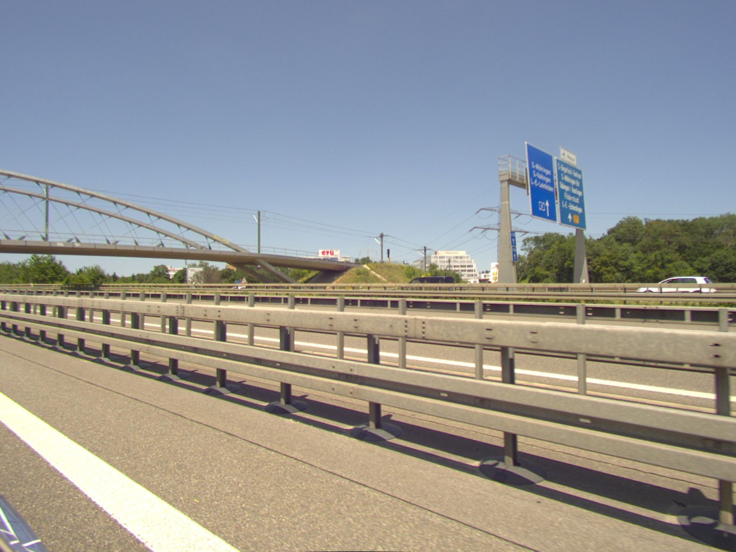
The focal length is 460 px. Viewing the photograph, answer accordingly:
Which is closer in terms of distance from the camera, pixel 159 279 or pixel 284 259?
pixel 159 279

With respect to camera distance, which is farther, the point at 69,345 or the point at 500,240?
the point at 500,240

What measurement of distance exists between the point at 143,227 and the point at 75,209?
13.8 meters

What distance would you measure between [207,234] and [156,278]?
12.2 m

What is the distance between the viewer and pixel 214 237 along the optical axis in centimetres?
6549

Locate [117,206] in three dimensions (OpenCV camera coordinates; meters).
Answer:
(-32.05, -8.68, 58.14)

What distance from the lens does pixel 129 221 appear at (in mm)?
66999

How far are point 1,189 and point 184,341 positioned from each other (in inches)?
2479

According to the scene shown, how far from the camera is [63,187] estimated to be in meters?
53.5

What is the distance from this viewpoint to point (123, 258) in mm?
66222

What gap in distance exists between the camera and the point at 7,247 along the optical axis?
49.6m

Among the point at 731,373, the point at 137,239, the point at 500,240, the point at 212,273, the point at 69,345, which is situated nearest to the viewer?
the point at 731,373

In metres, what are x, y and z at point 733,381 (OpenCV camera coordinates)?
(2.07, 0.58, 2.65)

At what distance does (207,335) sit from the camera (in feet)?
42.7

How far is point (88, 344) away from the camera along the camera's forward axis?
431 inches

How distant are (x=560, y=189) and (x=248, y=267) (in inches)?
2242

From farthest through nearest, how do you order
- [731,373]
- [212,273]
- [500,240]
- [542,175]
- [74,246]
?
1. [74,246]
2. [212,273]
3. [542,175]
4. [500,240]
5. [731,373]

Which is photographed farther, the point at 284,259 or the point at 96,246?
the point at 284,259

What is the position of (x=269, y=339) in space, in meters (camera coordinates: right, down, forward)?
(-2.61, 1.63, 12.14)

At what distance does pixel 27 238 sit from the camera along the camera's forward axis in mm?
50859

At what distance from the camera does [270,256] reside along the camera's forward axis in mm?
70929

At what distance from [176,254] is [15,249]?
17.5 metres

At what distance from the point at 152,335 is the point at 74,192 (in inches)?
2035
